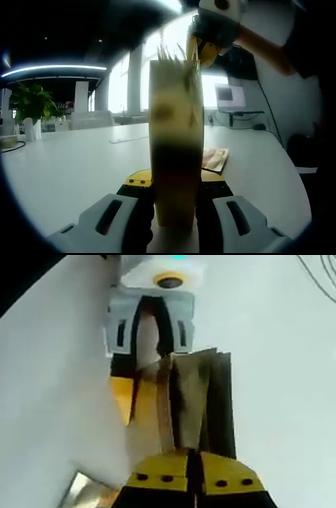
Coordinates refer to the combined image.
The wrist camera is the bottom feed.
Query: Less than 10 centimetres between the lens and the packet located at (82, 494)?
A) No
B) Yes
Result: A
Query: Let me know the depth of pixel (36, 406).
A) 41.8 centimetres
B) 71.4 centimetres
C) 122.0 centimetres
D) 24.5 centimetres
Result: D
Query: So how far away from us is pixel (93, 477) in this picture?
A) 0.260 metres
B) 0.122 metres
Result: A
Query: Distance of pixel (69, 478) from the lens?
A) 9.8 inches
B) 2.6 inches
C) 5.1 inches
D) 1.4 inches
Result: A
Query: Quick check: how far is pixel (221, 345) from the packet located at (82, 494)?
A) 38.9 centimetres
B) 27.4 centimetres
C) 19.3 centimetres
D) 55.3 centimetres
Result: B
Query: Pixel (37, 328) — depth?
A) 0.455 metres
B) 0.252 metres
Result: B
